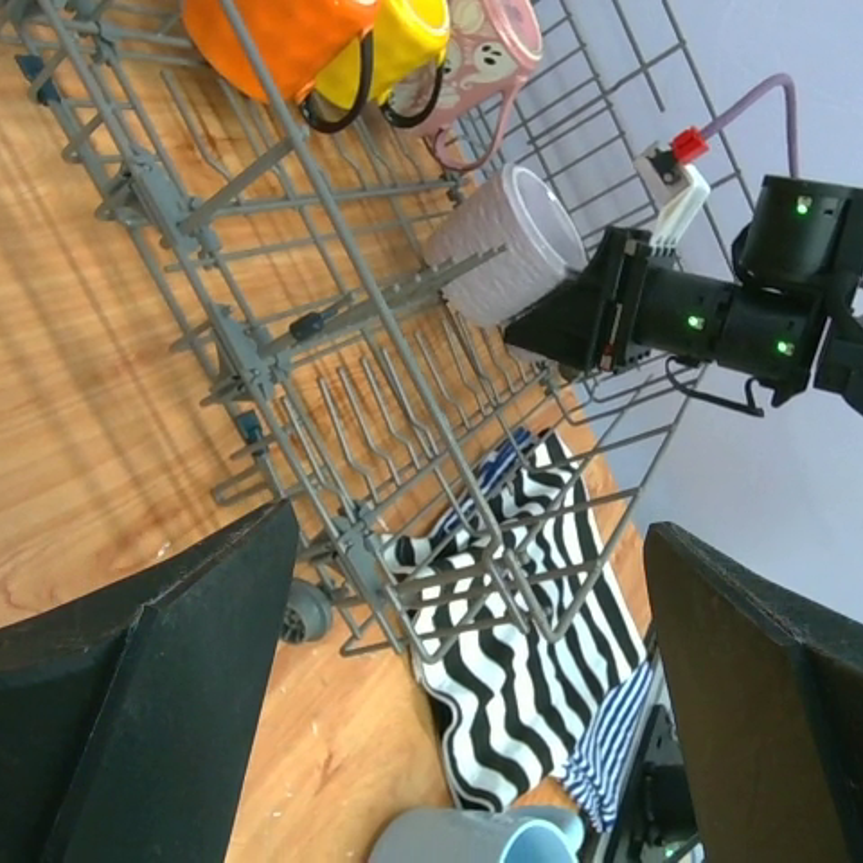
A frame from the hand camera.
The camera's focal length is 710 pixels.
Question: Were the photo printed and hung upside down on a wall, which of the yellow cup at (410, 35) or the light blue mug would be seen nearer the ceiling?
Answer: the light blue mug

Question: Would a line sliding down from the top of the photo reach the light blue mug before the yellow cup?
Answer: no

